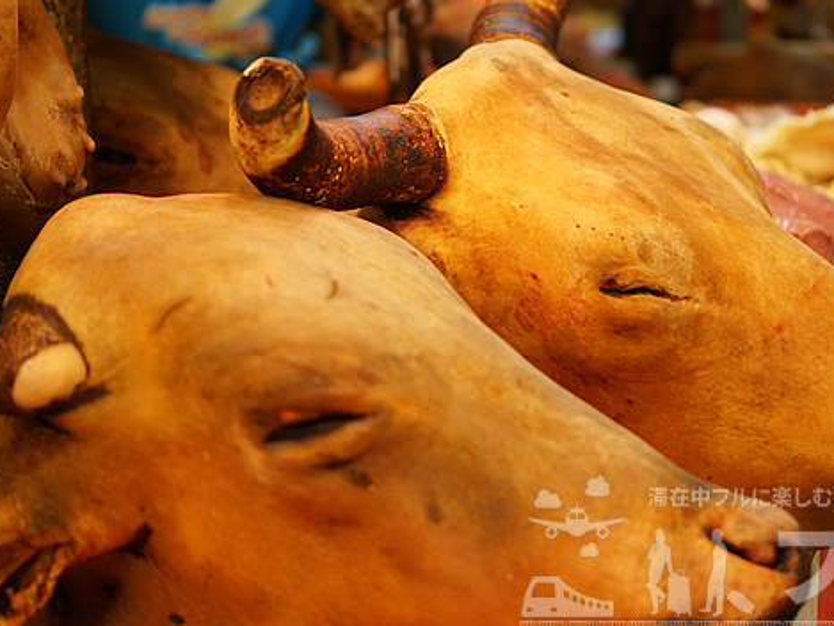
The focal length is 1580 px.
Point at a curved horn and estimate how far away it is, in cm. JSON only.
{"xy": [331, 144], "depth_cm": 84.7}
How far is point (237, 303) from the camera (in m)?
0.75
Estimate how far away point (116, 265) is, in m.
0.77
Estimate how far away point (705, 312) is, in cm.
88.3
